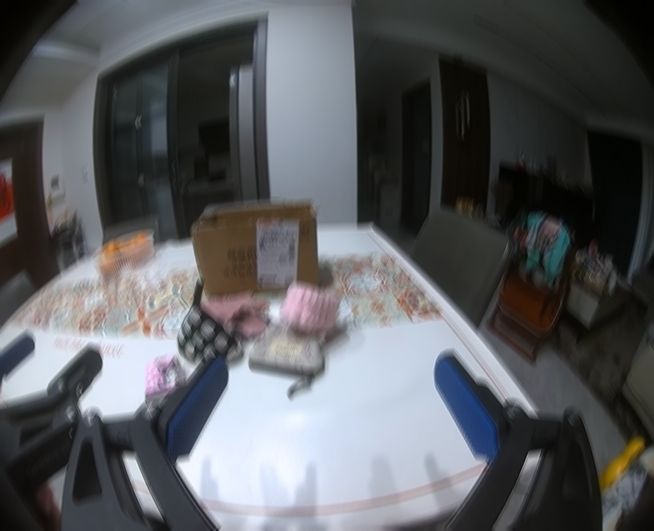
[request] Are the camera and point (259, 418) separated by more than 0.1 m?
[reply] yes
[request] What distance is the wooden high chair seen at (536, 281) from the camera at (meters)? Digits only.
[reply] 1.10
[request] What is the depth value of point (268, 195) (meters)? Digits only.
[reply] 1.57
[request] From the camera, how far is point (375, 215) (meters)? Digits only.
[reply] 3.72
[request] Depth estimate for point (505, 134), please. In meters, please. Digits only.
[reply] 2.06
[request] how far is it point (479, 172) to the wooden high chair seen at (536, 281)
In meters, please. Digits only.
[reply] 1.76
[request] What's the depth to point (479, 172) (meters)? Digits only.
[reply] 2.27
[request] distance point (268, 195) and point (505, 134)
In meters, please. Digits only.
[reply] 2.77
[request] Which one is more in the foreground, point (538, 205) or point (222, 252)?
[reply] point (222, 252)
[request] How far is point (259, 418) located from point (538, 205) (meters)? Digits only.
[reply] 3.60
